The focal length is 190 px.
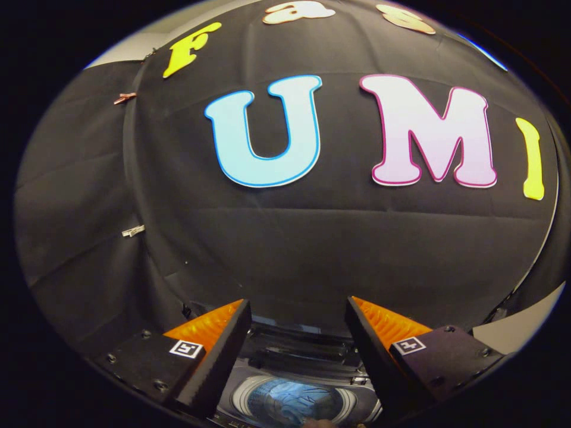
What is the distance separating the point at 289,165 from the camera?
45.0cm

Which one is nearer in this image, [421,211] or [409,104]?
[409,104]

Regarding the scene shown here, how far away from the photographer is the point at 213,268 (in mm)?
675

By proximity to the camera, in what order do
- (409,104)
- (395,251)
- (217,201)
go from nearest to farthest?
(409,104)
(395,251)
(217,201)

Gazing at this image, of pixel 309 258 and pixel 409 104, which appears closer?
pixel 409 104

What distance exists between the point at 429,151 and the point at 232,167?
492 millimetres

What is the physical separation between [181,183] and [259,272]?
42.5 cm

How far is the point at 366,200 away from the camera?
41.8 centimetres

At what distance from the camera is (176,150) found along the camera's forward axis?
0.543 meters

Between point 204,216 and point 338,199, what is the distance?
1.359 ft

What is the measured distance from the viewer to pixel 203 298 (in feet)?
2.658

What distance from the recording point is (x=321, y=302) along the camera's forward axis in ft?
1.851

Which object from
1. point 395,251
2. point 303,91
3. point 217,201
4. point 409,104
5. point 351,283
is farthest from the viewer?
point 217,201

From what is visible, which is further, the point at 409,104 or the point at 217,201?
the point at 217,201

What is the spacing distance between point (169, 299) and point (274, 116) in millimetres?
1047

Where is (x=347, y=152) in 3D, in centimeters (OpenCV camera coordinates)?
(13.5, -15.8, 39.6)

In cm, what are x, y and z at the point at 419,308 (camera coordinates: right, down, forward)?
(43.3, 35.1, 45.1)

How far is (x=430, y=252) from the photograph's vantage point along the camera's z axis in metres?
0.392

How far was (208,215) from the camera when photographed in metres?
0.586

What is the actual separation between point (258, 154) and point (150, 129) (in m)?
0.513

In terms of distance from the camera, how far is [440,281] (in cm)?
39.9

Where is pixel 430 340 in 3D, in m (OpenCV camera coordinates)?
(0.068, 0.069, 0.052)

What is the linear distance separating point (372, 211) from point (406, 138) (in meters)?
0.214
